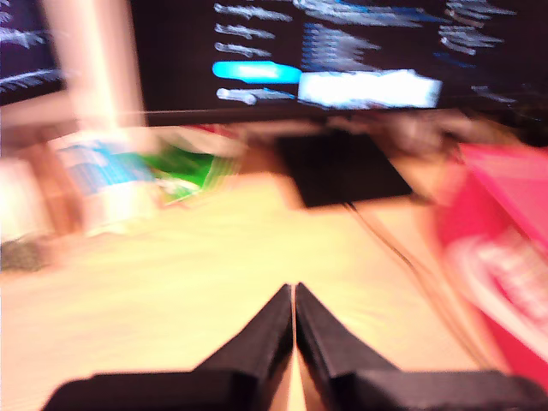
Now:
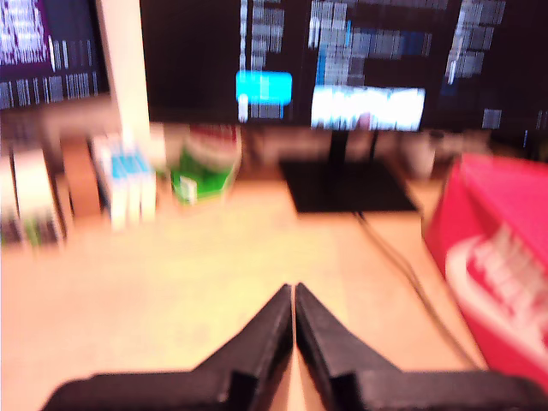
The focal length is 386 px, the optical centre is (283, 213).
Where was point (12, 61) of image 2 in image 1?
out of view
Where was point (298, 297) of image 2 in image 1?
on the gripper
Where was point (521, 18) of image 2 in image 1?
out of view
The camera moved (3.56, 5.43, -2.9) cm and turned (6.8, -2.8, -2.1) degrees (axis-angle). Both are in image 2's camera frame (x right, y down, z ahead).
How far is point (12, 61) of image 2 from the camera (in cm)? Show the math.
Same point in image 1: out of view, so can't triangulate
Depth by eye ≈ 43.3 cm
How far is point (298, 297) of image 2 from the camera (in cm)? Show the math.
Same point in image 1: it moves with the camera, so can't triangulate
Depth by eye ≈ 11.8 cm
